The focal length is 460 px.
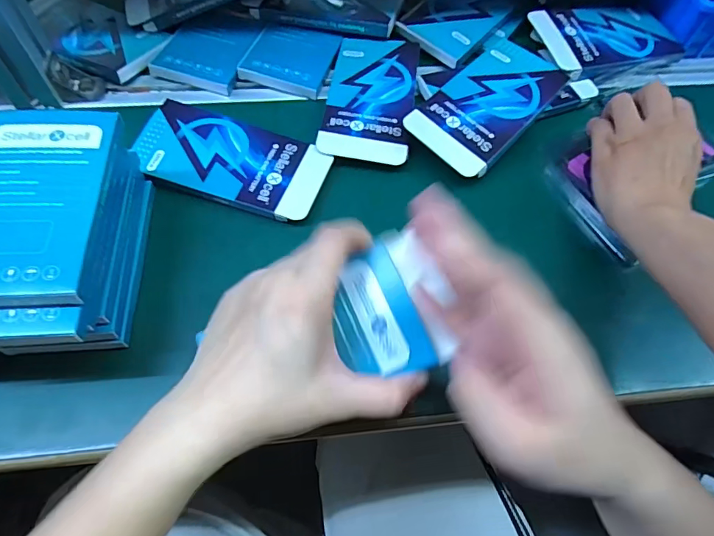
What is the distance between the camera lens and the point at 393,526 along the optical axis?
45.4 centimetres

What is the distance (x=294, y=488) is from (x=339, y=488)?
23.9cm

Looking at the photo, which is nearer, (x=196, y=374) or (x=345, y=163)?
(x=196, y=374)

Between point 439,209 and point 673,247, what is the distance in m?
0.141

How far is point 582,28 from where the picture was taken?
0.452 metres

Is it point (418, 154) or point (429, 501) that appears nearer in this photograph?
point (418, 154)

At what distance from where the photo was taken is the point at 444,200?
0.234m

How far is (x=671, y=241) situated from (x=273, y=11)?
16.30 inches

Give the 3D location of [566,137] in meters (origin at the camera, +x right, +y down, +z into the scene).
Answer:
(0.192, -0.120, 0.418)

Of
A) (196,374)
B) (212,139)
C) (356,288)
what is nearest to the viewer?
(196,374)

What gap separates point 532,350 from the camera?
20.5 centimetres

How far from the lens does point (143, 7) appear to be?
0.459 metres

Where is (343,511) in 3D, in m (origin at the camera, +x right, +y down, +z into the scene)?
(-0.015, 0.266, 0.500)

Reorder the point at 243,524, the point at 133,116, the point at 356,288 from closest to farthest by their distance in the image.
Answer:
1. the point at 356,288
2. the point at 133,116
3. the point at 243,524

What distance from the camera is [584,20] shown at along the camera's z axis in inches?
18.05

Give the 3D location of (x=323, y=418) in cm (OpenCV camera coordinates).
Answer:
(-1.7, 7.7, 23.2)

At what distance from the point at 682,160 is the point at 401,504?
39.0 centimetres

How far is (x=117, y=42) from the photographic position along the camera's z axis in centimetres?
43.5

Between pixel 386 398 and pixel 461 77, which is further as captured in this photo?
pixel 461 77

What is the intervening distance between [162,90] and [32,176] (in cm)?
19.9

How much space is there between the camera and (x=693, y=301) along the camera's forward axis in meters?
0.240

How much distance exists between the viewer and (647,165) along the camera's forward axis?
32.9 centimetres

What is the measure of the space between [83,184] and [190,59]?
8.46 inches
